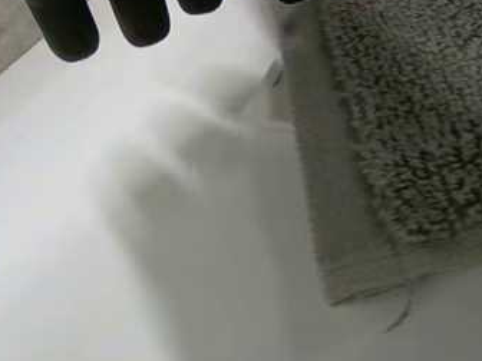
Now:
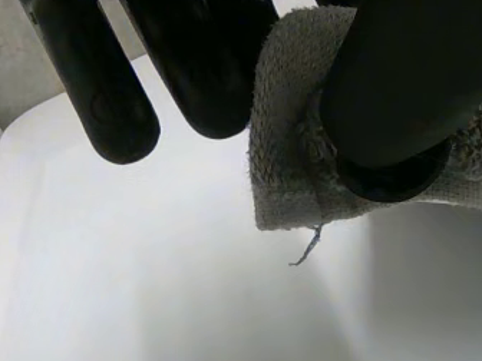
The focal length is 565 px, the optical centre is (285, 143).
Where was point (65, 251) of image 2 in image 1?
out of view
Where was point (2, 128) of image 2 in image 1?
out of view
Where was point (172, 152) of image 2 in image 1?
out of view
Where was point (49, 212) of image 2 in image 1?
out of view
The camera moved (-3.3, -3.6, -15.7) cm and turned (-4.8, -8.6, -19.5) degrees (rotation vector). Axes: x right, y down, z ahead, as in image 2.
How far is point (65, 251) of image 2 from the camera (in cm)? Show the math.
Same point in image 1: out of view, so can't triangulate
Depth by eye ≈ 39.9 cm
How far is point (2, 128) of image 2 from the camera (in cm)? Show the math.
Same point in image 1: out of view, so can't triangulate
Depth by eye ≈ 67.7 cm
